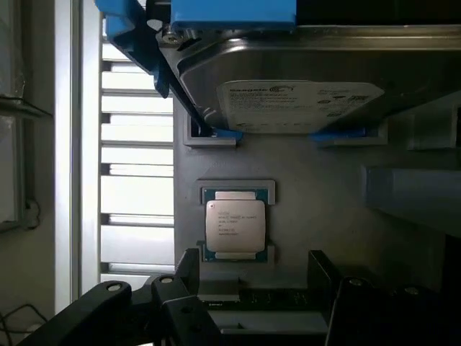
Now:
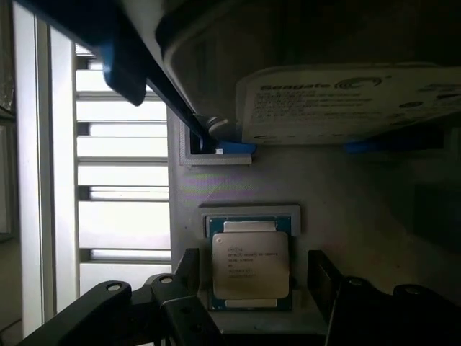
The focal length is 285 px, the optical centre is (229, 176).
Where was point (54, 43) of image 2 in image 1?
[85, 49]
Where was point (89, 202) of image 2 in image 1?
[109, 177]
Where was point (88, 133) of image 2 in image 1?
[109, 122]
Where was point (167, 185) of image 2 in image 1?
[172, 164]
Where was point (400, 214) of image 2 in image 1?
[354, 190]
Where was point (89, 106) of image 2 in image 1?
[111, 100]
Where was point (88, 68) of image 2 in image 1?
[110, 70]
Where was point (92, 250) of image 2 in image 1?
[110, 215]
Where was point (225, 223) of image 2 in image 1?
[216, 192]
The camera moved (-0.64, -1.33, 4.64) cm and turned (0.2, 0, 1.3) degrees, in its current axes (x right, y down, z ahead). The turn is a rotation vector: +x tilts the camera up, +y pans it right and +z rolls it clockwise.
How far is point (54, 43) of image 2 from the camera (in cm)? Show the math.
Same point in image 1: (85, 49)
Lens distortion: small
Corrected for the turn = (85, 49) rotated by (-0.2, 0, -1.3) degrees = (82, 53)
Parallax in x = 82 - 54 = 28 px
Pixels from centre = 82 - 229 = -147 px
Depth = (focal length × move right - pixels from centre × move ahead) / parallax = (285 × (-0.64) - (-147) × 4.64) / 28 = (-182.4 - (-682.08)) / 28 = 499.68 / 28 = 17.8 cm
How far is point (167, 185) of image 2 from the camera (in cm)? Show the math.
Same point in image 1: (172, 164)
Lens distortion: small
Corrected for the turn = (172, 164) rotated by (-0.2, 0, -1.3) degrees = (172, 166)
Parallax in y = 166 - 185 = -19 px
Pixels from centre = 166 - 176 = -10 px
Depth = (focal length × move down - pixels from centre × move ahead) / parallax = (285 × (-1.33) - (-10) × 4.64) / (-19) = (-379.05 - (-46.4)) / (-19) = -332.65 / (-19) = 17.5 cm
